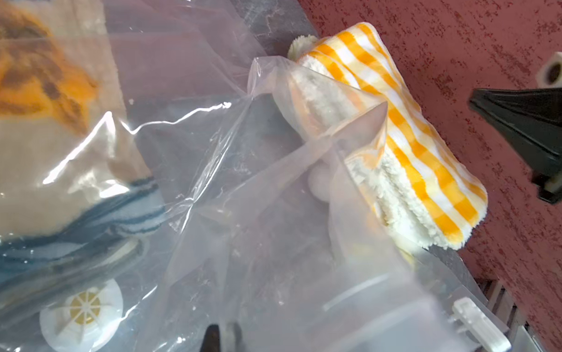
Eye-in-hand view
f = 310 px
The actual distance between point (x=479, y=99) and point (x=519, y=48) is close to 0.282 m.
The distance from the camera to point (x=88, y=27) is 0.214 m.
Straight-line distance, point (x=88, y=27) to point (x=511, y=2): 0.599 m.
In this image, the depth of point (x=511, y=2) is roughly 0.532 m.
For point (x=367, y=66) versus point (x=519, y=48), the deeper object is point (x=519, y=48).
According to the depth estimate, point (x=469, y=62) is 0.581 m from the camera.
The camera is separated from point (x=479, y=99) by 0.341 m.
